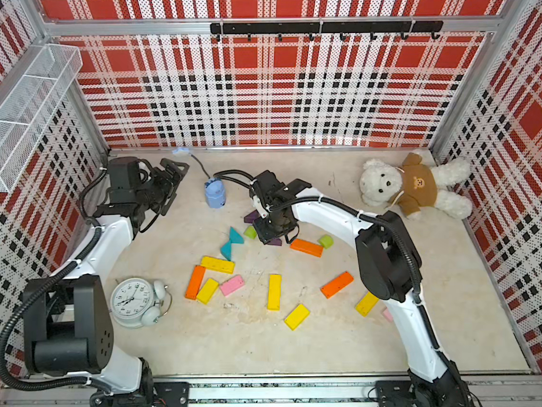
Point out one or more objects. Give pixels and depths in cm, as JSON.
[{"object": "orange block", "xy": [332, 287], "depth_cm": 90.8}, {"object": "white twin-bell alarm clock", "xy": [138, 303], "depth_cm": 84.7}, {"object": "yellow block", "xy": [224, 266], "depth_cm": 94.2}, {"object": "yellow block", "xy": [210, 287], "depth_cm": 90.9}, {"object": "white teddy bear brown hoodie", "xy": [383, 184], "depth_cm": 103.0}, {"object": "orange block", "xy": [197, 275], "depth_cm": 93.5}]
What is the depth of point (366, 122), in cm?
121.7
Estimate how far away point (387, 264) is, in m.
0.573
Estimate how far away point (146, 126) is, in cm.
121.0
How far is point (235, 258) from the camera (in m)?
0.979
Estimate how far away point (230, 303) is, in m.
0.891
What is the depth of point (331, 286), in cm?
91.4
